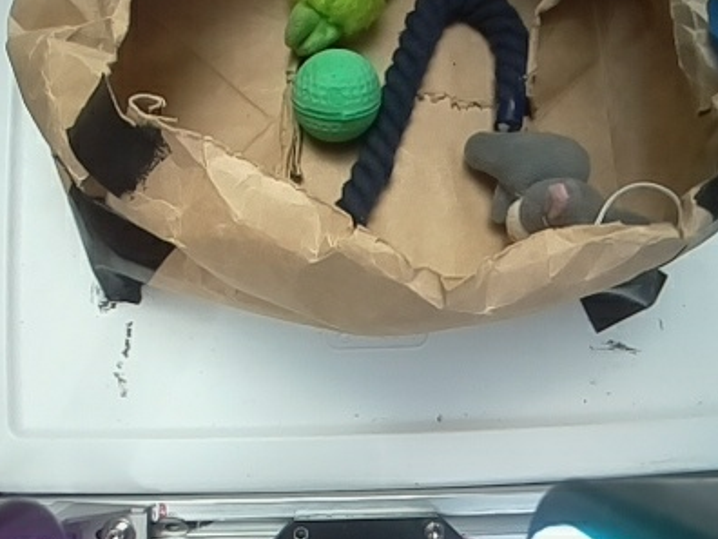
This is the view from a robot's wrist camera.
### which is nearer, the point at (312, 314) or the point at (312, 441)
The point at (312, 314)

### How far from the camera would you say the point at (410, 320) is? Use mm.
183 mm

### Find the distance between the point at (490, 19) and the camera. Use mm.
308 mm

